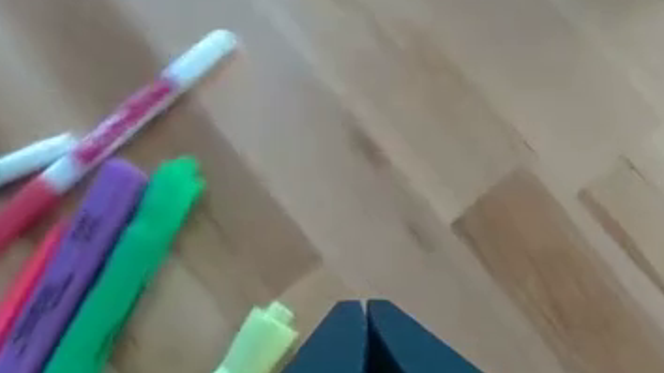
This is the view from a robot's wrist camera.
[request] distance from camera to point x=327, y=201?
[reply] Depth: 9.2 inches.
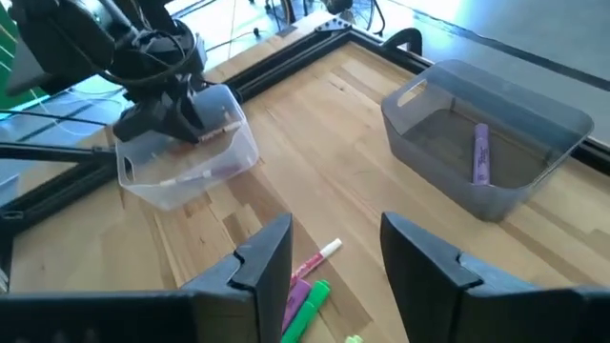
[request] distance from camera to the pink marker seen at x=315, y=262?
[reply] Depth: 14.6 inches.
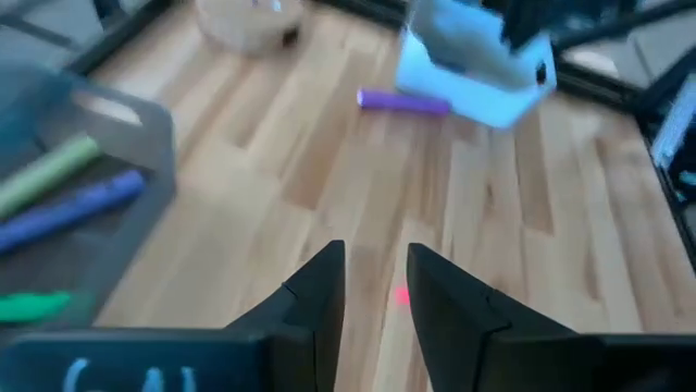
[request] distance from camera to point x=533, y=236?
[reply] Depth: 15.4 inches.
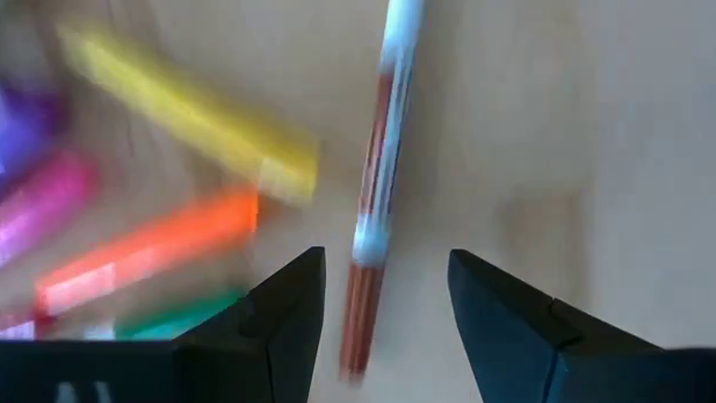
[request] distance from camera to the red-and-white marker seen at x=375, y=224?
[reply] Depth: 4.7 inches.
